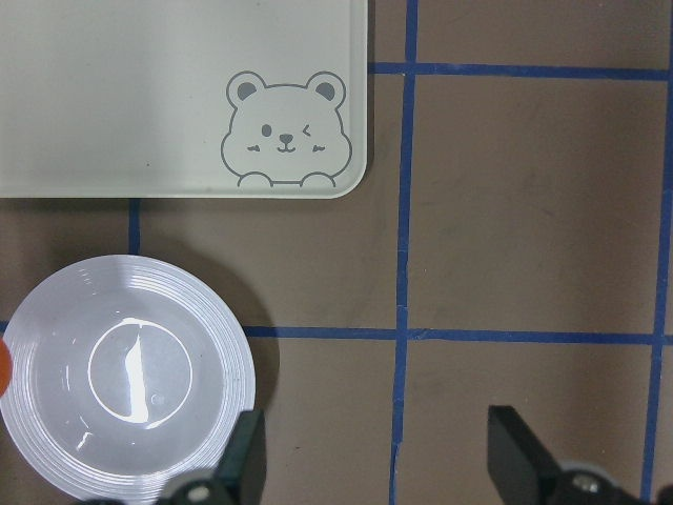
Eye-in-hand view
Is the plate at (131, 384) positioned less than 470 millimetres from the arm's fingertips? yep
